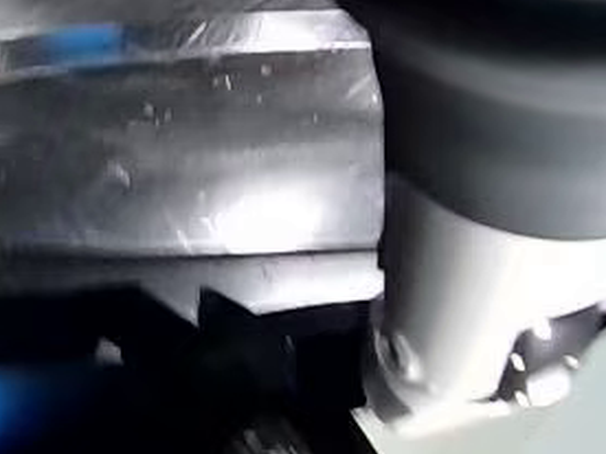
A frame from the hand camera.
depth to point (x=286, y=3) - 13.5 centimeters
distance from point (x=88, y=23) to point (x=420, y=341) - 8.9 centimeters
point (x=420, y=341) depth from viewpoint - 13.1 centimeters
